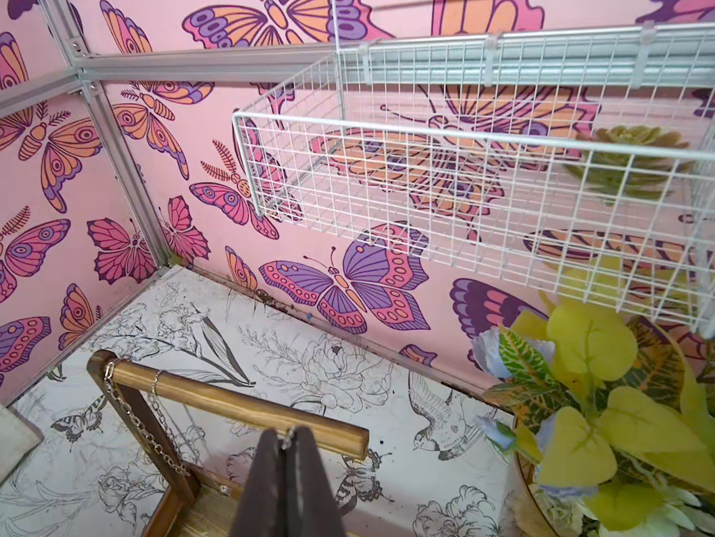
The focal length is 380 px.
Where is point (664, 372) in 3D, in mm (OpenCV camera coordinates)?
(197, 62, 304)

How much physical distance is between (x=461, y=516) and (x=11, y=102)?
786 mm

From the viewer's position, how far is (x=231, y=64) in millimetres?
409

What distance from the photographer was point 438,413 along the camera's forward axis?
536mm

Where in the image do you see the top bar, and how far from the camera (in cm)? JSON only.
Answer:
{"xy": [220, 401], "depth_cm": 27.0}

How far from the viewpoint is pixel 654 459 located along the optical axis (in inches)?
9.18

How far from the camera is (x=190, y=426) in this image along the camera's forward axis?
52.2cm

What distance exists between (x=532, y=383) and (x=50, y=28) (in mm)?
786

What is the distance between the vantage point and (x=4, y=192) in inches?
20.30

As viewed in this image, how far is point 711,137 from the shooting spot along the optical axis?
280 millimetres

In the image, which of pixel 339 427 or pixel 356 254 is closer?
pixel 339 427

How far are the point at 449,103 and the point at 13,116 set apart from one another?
650 mm

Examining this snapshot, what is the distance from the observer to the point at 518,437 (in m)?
0.308

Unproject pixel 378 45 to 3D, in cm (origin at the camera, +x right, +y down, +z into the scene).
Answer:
(1.7, -18.7, 33.7)

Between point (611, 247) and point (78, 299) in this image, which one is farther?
point (78, 299)

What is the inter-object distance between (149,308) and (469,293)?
22.42 inches

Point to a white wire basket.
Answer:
[515,165]

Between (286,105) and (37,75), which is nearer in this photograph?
(286,105)

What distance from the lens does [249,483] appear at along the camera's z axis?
2.99 inches
